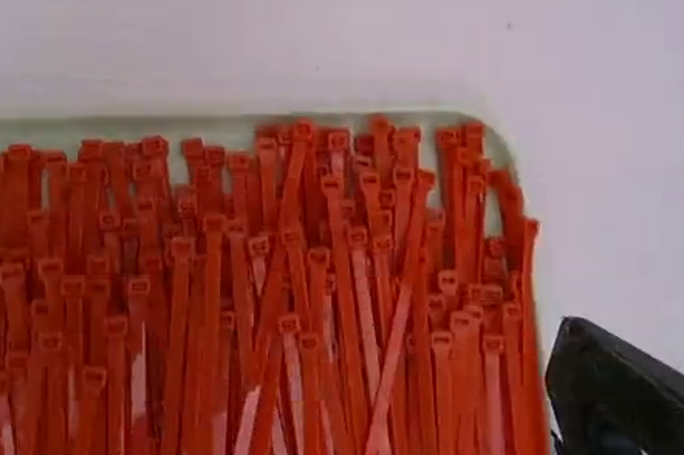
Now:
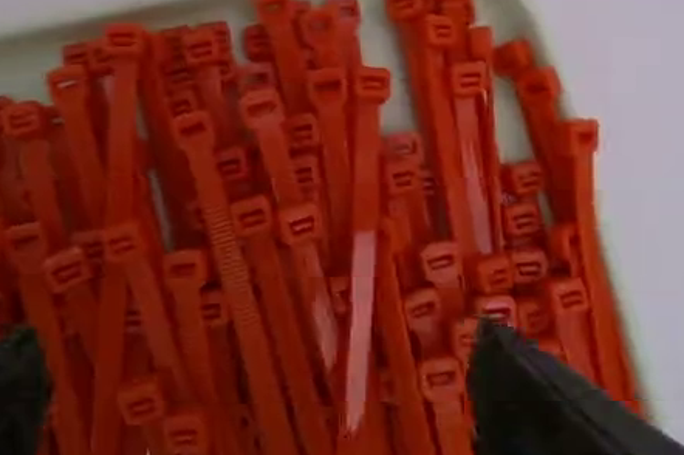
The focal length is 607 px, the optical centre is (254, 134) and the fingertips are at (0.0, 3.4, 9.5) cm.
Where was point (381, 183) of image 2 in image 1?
[423, 232]
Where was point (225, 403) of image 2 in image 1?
[328, 336]
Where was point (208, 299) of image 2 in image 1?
[328, 276]
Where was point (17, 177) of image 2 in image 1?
[224, 192]
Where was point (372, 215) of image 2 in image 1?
[416, 248]
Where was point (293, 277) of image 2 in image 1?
[372, 273]
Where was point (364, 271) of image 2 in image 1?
[408, 278]
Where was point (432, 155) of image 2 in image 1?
[450, 222]
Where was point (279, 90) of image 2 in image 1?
[378, 173]
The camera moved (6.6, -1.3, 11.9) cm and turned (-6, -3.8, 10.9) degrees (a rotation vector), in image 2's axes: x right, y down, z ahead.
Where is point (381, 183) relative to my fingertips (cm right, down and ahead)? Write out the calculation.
Same point in image 1: (423, 232)
Lens distortion: small
Without the rotation = (423, 232) rotated by (6, 3.8, -10.9) degrees = (475, 132)
Parallax in x = 475 - 381 = 94 px
Pixels from centre = 475 - 254 = 221 px
Depth = (focal length * move right - pixels from centre * move ahead) / parallax = (607 * 6.6 - 221 * 11.9) / 94 = (4006.2 - 2629.9) / 94 = 1376.3 / 94 = 14.6 cm
Right of the camera = (x - centre x) * depth / focal length = (381 - 254) * 14.6 / 607 = 3.1 cm
Down from the camera = (y - centre y) * depth / focal length = (183 - 134) * 14.6 / 607 = 1.2 cm
Offset = (right, down, depth) - fingertips = (3.1, 1.2, 14.6) - (0.0, 3.4, 9.5) = (3.1, -2.2, 5.1) cm
Would closing now pinch that exact spot? no
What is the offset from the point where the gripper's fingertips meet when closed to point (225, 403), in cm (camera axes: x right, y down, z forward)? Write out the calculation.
Same point in image 1: (328, 336)
Lens distortion: small
Without the rotation = (328, 336) rotated by (6, 3.8, -10.9) degrees = (397, 249)
Parallax in x = 397 - 225 = 172 px
Pixels from centre = 397 - 254 = 143 px
Depth = (focal length * move right - pixels from centre * move ahead) / parallax = (607 * 6.6 - 143 * 11.9) / 172 = (4006.2 - 1701.7) / 172 = 2304.5 / 172 = 13.4 cm
Right of the camera = (x - centre x) * depth / focal length = (225 - 254) * 13.4 / 607 = -0.6 cm
Down from the camera = (y - centre y) * depth / focal length = (403 - 134) * 13.4 / 607 = 5.9 cm
Offset = (right, down, depth) - fingertips = (-0.6, 5.9, 13.4) - (0.0, 3.4, 9.5) = (-0.6, 2.5, 3.9) cm
Would closing now pinch that exact spot? no
